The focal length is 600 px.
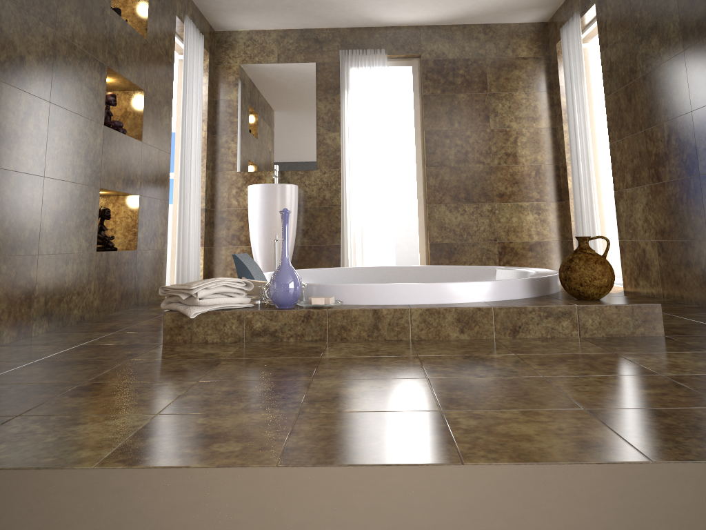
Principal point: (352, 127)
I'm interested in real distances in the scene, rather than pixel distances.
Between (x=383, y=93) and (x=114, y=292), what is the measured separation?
315 centimetres

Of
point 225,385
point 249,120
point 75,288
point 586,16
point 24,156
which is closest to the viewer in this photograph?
point 225,385

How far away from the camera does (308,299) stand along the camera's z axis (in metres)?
2.50

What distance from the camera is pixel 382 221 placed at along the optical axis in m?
5.59

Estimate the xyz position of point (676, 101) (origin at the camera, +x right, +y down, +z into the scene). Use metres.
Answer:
(1.91, -0.16, 3.51)

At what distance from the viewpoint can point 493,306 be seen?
7.87ft

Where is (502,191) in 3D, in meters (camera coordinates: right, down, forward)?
(1.42, 0.60, 5.65)

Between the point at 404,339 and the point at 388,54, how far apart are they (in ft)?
12.8

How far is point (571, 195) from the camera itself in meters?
5.43

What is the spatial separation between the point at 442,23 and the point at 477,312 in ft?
13.0

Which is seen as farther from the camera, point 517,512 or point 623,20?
point 623,20

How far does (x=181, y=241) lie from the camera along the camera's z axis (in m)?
4.60

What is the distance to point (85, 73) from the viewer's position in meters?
3.21

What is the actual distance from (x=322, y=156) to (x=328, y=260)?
99cm

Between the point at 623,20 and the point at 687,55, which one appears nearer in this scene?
the point at 687,55

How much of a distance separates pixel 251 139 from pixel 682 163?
3.73 meters

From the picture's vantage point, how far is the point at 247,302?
8.28 ft

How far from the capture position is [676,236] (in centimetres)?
355

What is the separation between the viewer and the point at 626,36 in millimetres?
4163

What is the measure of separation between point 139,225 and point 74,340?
56.8 inches

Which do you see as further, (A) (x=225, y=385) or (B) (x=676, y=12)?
(B) (x=676, y=12)

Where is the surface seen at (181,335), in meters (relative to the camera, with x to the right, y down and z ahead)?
(-0.69, 0.84, 2.41)

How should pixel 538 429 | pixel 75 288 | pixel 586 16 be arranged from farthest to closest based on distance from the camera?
1. pixel 586 16
2. pixel 75 288
3. pixel 538 429
